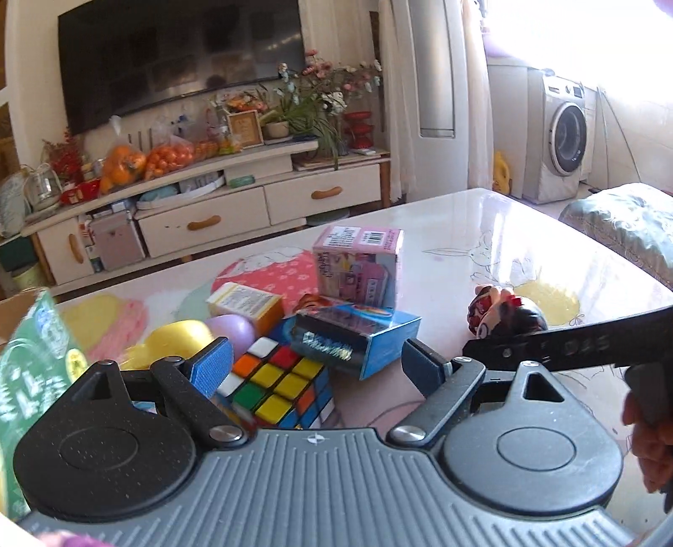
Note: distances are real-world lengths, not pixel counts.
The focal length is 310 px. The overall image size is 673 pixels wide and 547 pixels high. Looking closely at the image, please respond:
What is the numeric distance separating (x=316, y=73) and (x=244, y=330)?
4.670 feet

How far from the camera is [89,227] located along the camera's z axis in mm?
1039

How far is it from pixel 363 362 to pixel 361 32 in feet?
5.65

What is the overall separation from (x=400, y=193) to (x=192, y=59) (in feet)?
3.77

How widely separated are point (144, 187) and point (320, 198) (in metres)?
0.73

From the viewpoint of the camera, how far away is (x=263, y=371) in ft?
0.55

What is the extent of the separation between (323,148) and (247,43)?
24.67 inches

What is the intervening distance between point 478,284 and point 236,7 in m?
1.51

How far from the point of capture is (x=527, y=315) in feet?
0.55

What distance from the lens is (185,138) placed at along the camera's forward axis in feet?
3.83

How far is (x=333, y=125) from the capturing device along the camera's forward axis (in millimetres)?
1305

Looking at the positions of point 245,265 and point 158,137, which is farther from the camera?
point 158,137

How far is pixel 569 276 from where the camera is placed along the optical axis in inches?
11.14

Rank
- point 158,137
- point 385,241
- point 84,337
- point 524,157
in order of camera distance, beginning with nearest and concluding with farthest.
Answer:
1. point 385,241
2. point 84,337
3. point 158,137
4. point 524,157

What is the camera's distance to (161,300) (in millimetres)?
338

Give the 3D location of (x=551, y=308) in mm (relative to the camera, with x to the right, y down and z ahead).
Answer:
(228, 39, 247)

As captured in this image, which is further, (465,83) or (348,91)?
(348,91)

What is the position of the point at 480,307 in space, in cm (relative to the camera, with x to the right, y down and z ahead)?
(12.1, 2.9, 21.3)

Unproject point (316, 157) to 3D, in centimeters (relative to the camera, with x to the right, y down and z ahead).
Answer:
(-1.6, -48.5, 131.5)

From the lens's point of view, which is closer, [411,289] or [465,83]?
[411,289]

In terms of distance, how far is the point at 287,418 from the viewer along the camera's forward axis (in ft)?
0.47

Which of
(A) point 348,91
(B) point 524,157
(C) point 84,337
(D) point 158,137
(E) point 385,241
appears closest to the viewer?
(E) point 385,241

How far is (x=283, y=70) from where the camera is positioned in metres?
1.21
